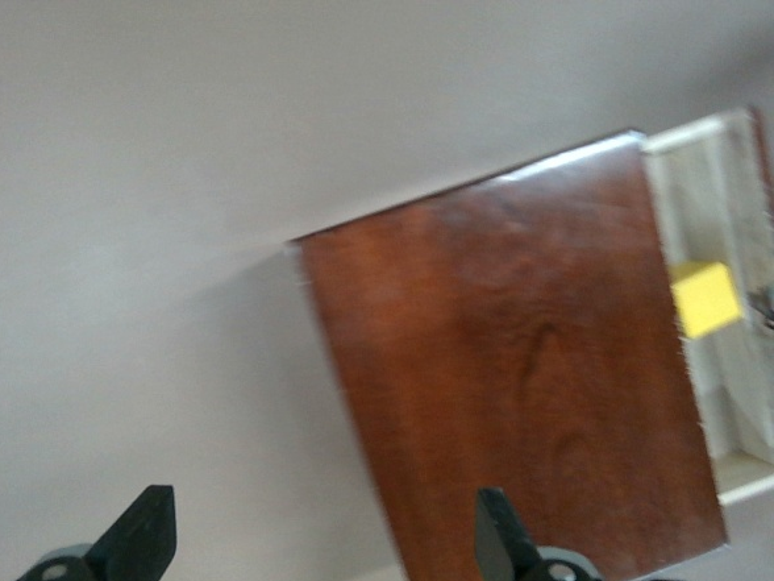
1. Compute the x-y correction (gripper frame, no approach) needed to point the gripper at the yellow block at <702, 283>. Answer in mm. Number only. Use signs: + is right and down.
+303, -71
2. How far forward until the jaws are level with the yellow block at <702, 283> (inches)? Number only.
10.7
